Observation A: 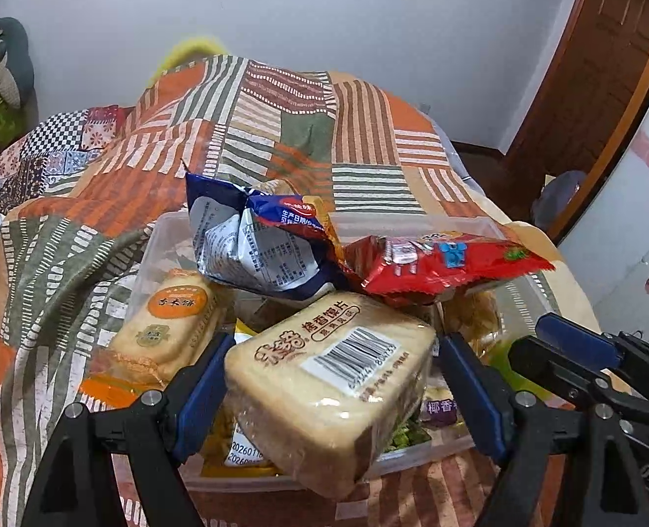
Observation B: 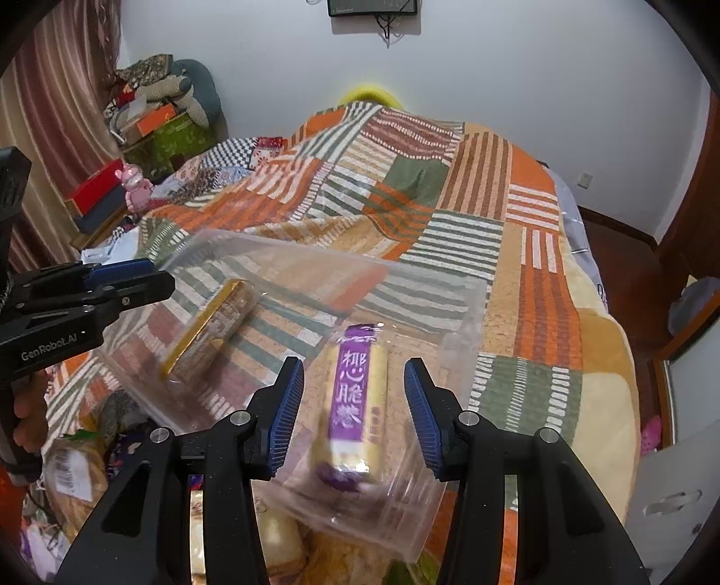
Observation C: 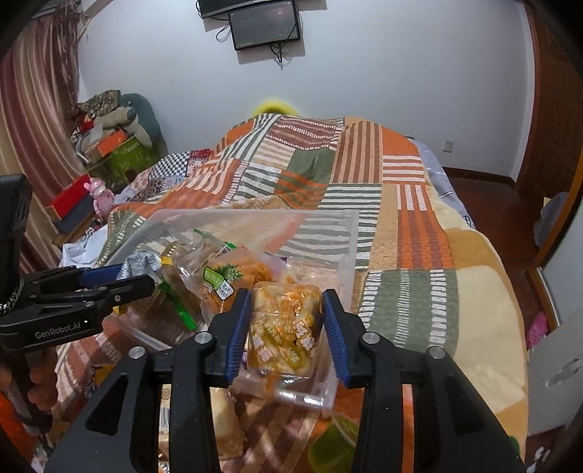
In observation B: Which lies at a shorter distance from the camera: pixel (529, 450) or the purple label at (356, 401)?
Pixel (529, 450) is nearer.
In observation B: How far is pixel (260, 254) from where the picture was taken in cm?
Somewhere near 22.6 centimeters.
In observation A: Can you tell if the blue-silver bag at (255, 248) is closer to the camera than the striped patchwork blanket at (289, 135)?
Yep.
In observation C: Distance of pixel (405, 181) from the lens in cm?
That's 42.6 centimeters.
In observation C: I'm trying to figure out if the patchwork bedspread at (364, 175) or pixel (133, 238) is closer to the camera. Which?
Pixel (133, 238), I think.
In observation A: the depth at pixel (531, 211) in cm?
Roughly 150.6 centimeters from the viewpoint.
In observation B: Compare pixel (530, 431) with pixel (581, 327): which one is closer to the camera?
Pixel (530, 431), it seems.
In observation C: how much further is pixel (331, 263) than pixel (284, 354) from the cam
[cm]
By about 14.0 centimeters.
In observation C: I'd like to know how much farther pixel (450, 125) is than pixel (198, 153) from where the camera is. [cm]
20.5 centimeters.
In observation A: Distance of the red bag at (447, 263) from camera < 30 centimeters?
Yep.
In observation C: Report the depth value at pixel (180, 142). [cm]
Its depth is about 146.5 centimeters.
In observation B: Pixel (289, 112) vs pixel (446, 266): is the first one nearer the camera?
Nope.
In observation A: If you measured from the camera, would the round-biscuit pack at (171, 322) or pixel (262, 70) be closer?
Pretty sure it's the round-biscuit pack at (171, 322).
